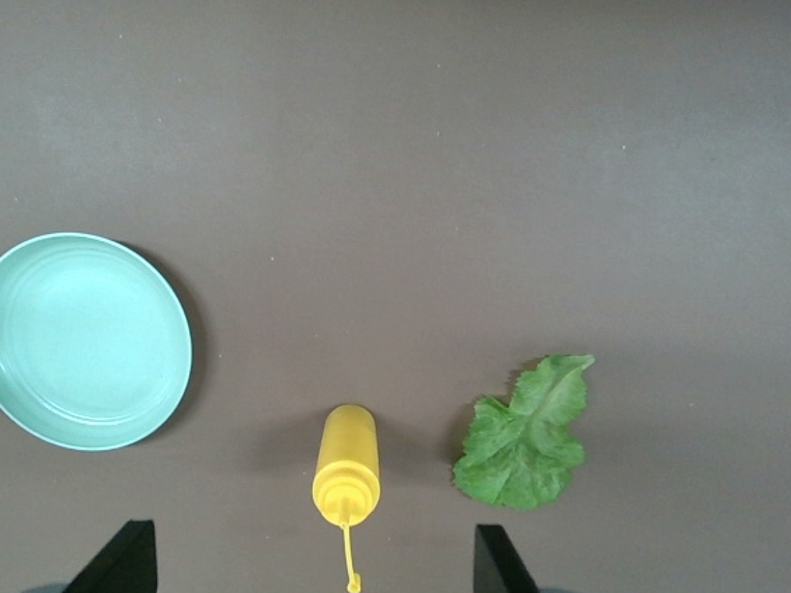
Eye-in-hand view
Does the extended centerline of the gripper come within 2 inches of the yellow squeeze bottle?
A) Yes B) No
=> A
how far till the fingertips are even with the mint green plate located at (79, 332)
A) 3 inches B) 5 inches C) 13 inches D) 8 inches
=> C
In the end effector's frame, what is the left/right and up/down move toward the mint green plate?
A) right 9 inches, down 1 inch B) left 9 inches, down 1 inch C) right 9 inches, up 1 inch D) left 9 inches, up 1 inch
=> D
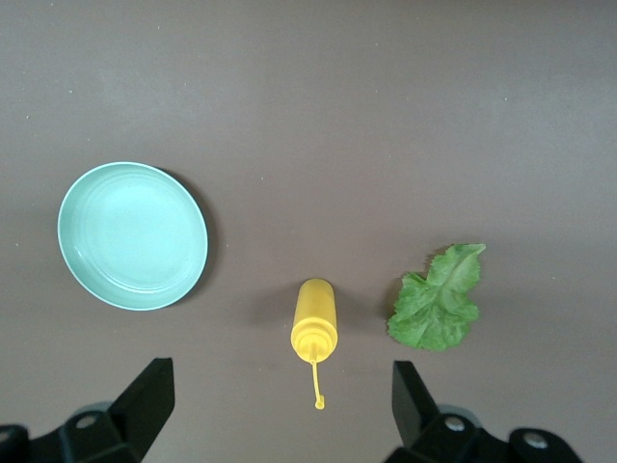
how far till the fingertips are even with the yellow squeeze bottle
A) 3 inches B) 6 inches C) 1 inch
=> B
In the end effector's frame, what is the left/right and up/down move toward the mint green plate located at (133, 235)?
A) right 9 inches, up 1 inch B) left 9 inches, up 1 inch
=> B
